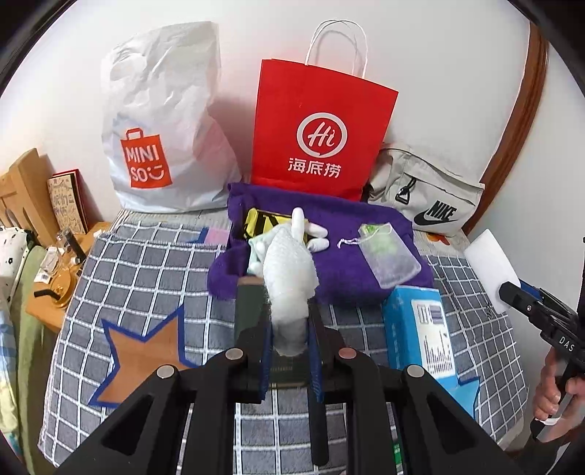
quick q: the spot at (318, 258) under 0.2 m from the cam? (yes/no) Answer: no
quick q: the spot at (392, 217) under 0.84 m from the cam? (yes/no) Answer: yes
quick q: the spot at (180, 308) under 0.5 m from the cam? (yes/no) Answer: yes
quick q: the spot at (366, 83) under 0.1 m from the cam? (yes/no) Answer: no
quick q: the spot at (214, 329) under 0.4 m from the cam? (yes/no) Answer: yes
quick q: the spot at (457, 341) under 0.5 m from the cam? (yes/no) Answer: yes
